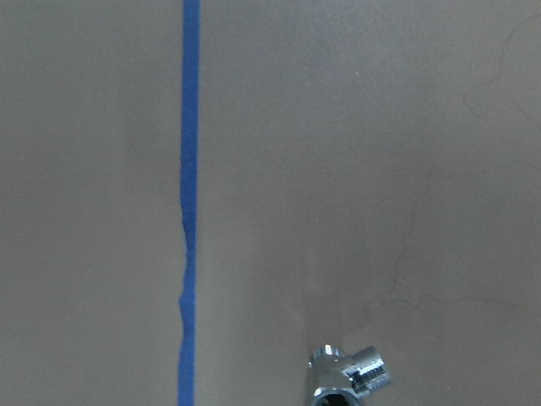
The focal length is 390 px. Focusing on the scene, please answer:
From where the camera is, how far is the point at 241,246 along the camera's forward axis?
0.741 ft

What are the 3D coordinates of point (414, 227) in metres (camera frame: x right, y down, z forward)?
(0.081, 0.015, 0.219)

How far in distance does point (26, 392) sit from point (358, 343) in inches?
8.04

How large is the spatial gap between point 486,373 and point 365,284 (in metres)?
0.083

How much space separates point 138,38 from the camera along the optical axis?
228 millimetres

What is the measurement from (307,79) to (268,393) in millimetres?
182

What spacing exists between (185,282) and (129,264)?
35mm

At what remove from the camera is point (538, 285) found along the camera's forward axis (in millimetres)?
214

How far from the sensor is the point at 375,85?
0.218 metres

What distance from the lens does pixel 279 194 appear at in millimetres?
224

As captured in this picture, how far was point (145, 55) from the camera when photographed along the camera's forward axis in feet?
0.748

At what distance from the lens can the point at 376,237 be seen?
0.722 ft

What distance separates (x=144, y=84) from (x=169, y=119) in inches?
1.02

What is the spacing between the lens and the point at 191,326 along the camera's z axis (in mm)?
229

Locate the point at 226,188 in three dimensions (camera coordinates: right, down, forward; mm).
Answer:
(-26, -8, 226)

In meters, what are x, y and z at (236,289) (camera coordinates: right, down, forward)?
(-0.020, 0.051, 0.227)

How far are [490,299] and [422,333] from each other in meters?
0.042

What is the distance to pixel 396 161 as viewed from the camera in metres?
0.219
